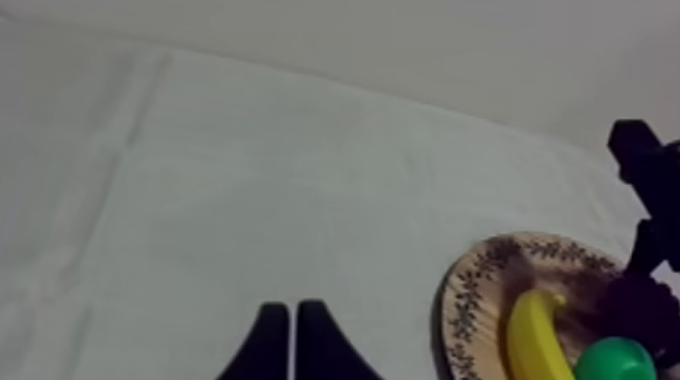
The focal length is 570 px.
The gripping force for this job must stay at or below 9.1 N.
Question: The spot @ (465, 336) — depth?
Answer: 15.6 inches

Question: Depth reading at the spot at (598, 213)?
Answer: 25.6 inches

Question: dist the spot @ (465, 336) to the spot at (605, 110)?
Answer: 20.6 inches

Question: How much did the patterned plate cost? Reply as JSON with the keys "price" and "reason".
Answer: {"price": null, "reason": "The photo doesn't show what the plate cost, so I can't tell."}

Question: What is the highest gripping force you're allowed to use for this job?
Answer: The highest gripping force allowed is 9.1 N.

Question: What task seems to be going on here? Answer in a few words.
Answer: Moving items onto or off a plate

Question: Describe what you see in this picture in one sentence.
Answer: A decorated plate holding a yellow banana-shaped item, a shiny green item and a dark purple item sits on a pale cloth-like surface, with a dark gripper-like shape reaching in from the right and two dark gripper fingers at the bottom.

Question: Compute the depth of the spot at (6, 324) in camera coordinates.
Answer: 11.2 inches

